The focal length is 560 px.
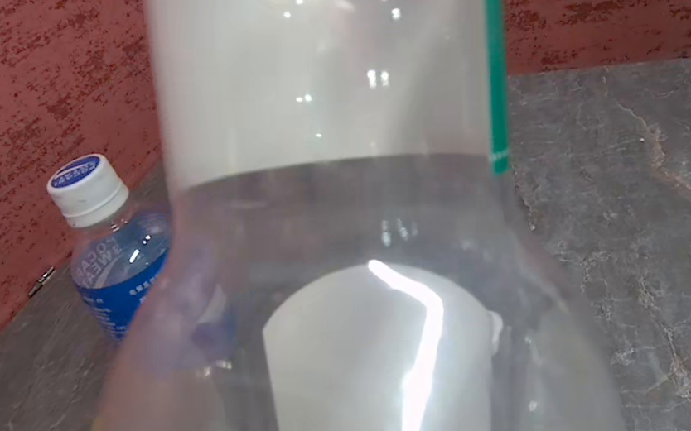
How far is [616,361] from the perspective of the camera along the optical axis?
1.134 feet

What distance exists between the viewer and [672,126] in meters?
0.500

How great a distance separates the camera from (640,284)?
0.383 meters

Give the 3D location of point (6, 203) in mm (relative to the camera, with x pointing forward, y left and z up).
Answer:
(623, 361, 11)

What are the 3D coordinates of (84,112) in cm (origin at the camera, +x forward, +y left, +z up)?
(71.1, 31.8, 11.8)

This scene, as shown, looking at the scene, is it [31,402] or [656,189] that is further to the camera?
[31,402]

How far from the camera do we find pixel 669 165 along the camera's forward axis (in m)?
0.463

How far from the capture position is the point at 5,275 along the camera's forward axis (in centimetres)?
62.2

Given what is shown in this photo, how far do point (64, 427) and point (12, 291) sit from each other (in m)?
0.239

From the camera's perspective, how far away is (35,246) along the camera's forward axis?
2.138ft

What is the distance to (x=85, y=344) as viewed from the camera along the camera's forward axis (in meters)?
0.522

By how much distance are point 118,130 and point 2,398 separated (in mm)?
360

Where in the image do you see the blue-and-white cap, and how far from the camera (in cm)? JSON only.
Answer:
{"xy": [81, 184], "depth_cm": 27.5}

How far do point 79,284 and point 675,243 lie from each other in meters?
0.395

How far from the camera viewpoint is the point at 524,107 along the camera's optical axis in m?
0.598

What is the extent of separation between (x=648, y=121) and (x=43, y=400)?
58.8cm

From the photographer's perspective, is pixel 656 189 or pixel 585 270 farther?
pixel 656 189
